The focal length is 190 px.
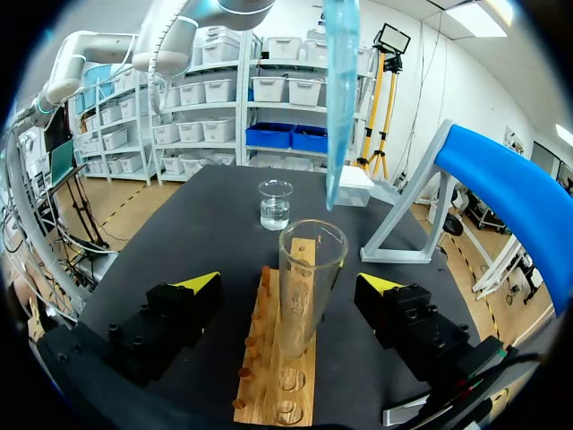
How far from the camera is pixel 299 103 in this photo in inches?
56.97

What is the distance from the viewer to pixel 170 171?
2.02 metres

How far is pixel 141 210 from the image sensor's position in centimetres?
157.8

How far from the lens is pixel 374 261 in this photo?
12.37 inches

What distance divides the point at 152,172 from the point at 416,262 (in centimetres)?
283.4

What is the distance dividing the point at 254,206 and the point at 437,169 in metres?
0.38

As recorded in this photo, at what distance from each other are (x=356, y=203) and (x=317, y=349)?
0.37m

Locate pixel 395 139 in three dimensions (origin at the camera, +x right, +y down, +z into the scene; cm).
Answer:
(132.2, -88.0, 200.4)

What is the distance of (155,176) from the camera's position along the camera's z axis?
7.414ft

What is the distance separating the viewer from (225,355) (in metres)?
0.17

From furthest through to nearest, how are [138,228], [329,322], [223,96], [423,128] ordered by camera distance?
[423,128] > [223,96] > [138,228] > [329,322]

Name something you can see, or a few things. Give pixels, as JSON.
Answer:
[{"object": "test tube", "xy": [309, 287]}]

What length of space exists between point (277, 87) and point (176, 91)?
1148 mm

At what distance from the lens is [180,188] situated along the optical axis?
1.606ft

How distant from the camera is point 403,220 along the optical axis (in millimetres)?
437

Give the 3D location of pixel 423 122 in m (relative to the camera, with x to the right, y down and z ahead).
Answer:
(1.739, -1.139, 1.833)

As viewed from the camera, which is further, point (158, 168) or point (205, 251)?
point (158, 168)

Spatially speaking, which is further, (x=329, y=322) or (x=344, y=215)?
(x=344, y=215)
